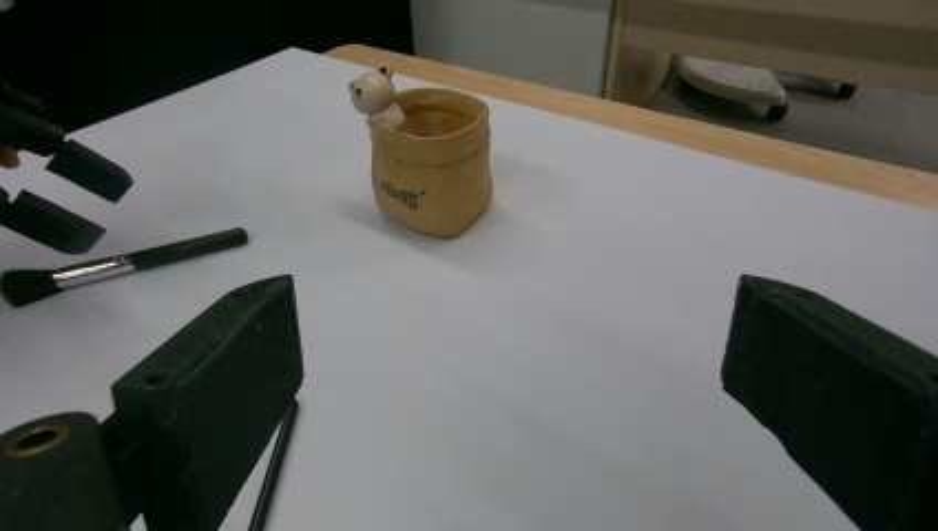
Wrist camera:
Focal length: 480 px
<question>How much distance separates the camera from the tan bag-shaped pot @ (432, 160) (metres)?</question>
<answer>0.287 metres</answer>
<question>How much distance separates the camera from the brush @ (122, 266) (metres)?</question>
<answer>0.317 metres</answer>
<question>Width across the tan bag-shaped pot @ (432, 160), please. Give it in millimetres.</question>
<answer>75 millimetres</answer>
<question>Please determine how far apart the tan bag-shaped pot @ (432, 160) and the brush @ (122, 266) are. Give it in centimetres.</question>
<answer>22.0 centimetres</answer>
